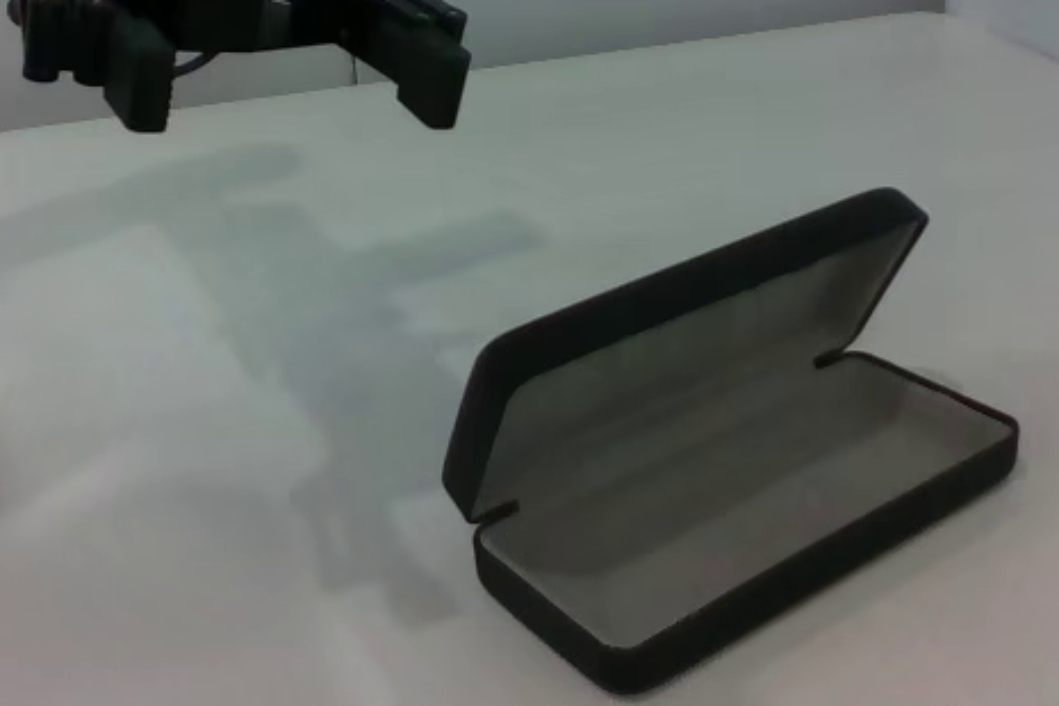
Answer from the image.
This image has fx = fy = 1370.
* **the case width:** 10.0 cm
* **range to the case:** 43.3 cm
